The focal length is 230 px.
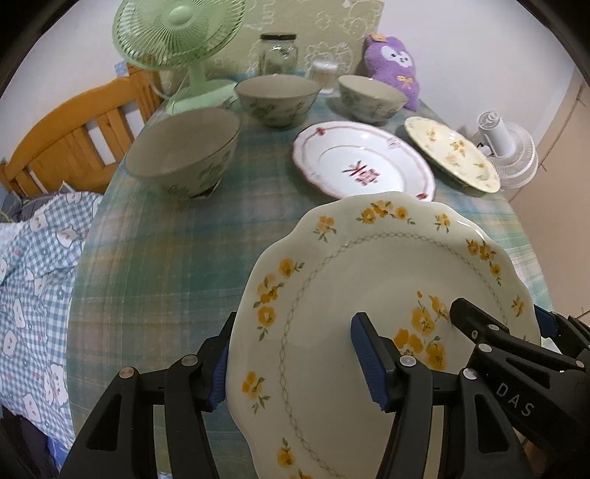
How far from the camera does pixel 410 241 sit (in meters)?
0.149

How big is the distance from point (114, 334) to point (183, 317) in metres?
0.080

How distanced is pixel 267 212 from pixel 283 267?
12.6 cm

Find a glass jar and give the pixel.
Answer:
(278,51)

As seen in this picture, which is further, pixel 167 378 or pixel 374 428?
pixel 374 428

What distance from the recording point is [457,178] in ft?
0.879

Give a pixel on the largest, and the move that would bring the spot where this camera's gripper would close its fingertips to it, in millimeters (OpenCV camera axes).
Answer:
(184,155), offset (-130, -152, 87)

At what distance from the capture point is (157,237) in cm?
20.6

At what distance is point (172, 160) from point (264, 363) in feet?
0.770

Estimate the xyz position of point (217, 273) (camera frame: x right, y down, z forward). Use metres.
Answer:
(-0.072, 0.015, 0.193)

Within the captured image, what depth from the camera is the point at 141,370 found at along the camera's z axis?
143mm

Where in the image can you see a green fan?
(177, 33)

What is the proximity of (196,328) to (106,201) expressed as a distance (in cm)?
23.3

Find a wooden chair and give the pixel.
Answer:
(74, 136)

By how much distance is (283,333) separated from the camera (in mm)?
109

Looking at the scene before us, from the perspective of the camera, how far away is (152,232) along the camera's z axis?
0.682ft

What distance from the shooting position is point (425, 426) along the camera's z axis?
0.136 ft

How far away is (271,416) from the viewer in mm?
84

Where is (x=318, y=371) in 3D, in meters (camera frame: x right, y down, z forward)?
(0.011, 0.060, 0.108)

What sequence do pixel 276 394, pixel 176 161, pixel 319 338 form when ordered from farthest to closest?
1. pixel 176 161
2. pixel 319 338
3. pixel 276 394

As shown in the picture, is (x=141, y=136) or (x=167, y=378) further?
(x=141, y=136)
